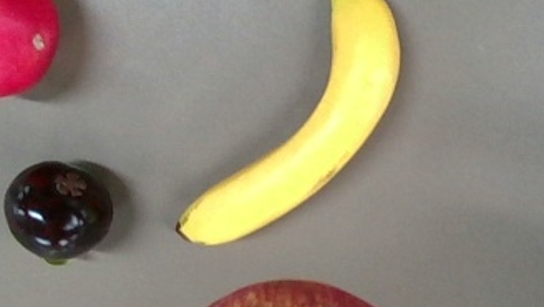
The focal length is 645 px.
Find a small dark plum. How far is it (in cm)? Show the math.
Pixel: (58, 209)
Edge pixels: (20, 173), (93, 245)
Span in the image = √((93 − 20)² + (245 − 173)²) = 103 px
Physical span ≈ 5.9 cm
Distance from the camera = focal length × physical span ÷ span in the image = 645 × 5.9 ÷ 103 = 36.9 cm
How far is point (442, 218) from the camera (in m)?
0.410
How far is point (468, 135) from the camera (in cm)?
39.6
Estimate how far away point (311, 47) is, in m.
0.389
